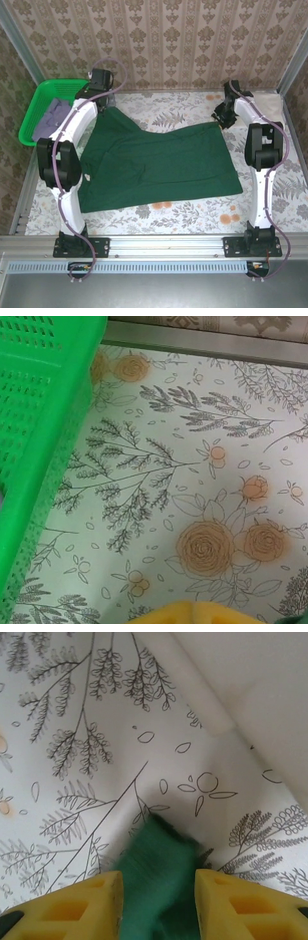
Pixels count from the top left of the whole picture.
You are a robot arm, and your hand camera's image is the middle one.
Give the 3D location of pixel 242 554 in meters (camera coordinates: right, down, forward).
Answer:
(0.061, 0.058, 0.265)

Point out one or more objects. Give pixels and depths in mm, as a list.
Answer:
- basket [32,366]: 331 mm

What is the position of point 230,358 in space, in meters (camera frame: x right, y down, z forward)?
(0.065, -0.095, 0.330)

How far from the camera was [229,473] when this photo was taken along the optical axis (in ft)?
0.938

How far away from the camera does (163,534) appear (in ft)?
0.913

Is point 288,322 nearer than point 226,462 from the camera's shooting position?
No

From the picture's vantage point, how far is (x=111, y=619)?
0.264 metres

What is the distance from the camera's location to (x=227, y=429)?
0.298 m

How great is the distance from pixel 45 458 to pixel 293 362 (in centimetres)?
22.3

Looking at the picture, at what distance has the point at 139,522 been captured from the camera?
0.284 m

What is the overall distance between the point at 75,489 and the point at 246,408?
145 mm

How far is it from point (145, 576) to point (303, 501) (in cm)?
12.3

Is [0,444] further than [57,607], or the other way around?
[0,444]

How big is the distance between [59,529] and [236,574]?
0.430ft

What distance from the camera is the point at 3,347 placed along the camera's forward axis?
1.097 ft

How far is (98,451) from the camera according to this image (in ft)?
1.009

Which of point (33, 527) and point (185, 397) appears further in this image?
point (185, 397)

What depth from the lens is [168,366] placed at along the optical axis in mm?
325
